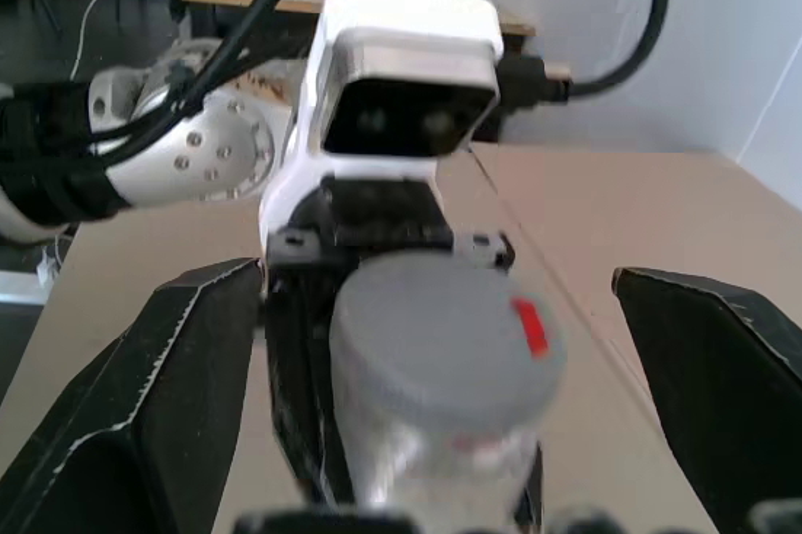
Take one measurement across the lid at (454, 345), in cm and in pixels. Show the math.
True size: about 4.4 cm
Edges: (334, 311), (558, 375)
Apparent size = sqrt((558 - 334)^2 + (375 - 311)^2) = 233 px
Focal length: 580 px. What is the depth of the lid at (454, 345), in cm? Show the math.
Depth = focal length * true size / apparent size = 580 * 4.4 / 233 = 11.0 cm
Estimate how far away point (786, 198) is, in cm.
70.7
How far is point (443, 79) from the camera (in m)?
0.134
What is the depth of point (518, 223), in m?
0.572
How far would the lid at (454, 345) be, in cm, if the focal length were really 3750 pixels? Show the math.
Depth = focal length * true size / apparent size = 3750 * 4.4 / 233 = 70.8 cm
